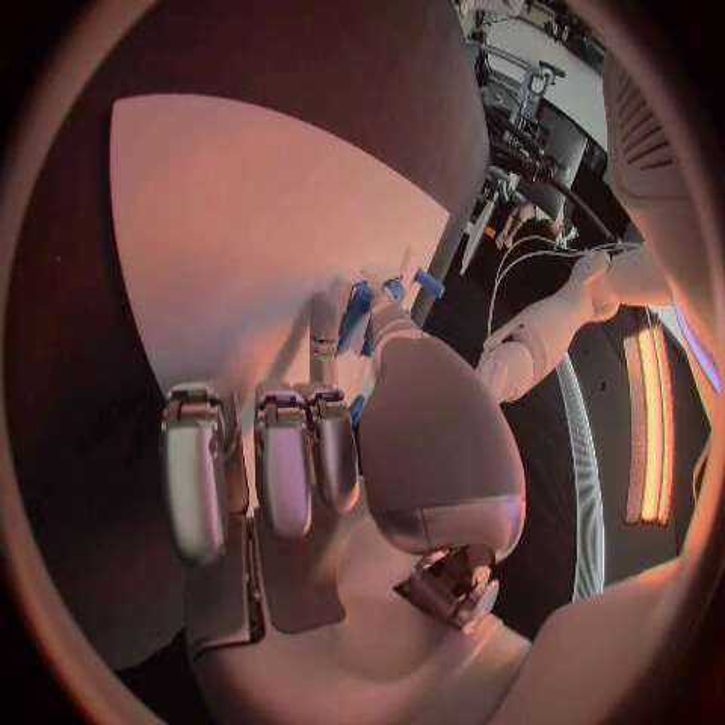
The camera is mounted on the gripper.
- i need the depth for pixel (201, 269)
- approx. 6.0 cm
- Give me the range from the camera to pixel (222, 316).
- approx. 7.8 cm
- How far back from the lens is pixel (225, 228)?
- approx. 6.1 cm
